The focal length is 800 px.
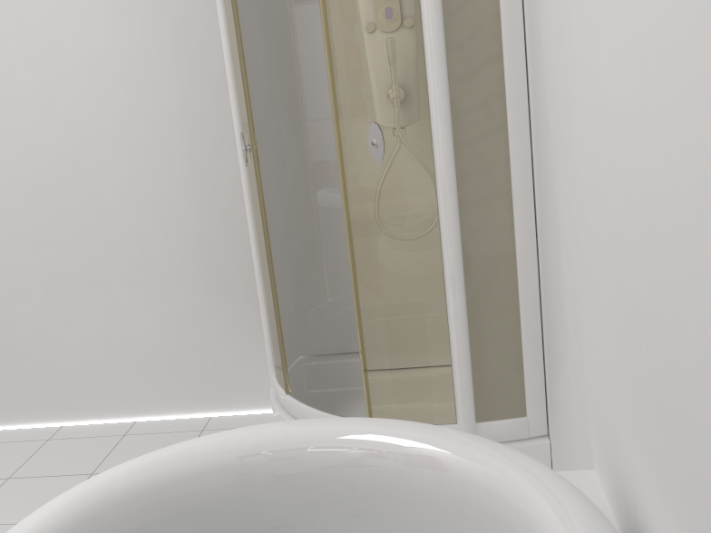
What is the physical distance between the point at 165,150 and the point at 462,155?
4.67ft

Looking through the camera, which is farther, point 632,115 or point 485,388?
point 485,388

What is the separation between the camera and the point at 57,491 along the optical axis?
111 inches

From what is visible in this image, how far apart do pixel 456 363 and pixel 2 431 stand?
2210 mm

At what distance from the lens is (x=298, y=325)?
3204 mm

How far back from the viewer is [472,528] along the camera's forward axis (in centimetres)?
135

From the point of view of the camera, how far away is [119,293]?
326 centimetres

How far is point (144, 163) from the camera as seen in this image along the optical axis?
3.13 meters

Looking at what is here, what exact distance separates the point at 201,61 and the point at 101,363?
4.34 ft

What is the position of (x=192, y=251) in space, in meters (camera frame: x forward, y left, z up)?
(3.20, 0.65, 0.06)

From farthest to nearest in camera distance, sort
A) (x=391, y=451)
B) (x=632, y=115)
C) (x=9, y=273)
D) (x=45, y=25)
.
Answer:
1. (x=9, y=273)
2. (x=45, y=25)
3. (x=391, y=451)
4. (x=632, y=115)

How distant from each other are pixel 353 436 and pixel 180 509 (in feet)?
1.13

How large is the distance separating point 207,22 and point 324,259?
0.99 m

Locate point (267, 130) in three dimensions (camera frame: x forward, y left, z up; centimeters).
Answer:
(301, 33, 51)

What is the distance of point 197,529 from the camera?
4.83ft

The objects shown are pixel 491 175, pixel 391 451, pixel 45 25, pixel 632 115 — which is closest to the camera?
pixel 632 115

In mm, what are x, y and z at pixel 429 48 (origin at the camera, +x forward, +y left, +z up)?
(2052, -186, 551)

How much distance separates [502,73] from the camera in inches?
82.4

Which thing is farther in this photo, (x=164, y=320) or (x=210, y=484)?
(x=164, y=320)

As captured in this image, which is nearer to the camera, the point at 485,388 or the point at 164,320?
the point at 485,388

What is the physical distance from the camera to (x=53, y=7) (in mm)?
3021

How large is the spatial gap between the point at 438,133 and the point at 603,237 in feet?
2.82

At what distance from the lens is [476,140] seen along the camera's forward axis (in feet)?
6.96
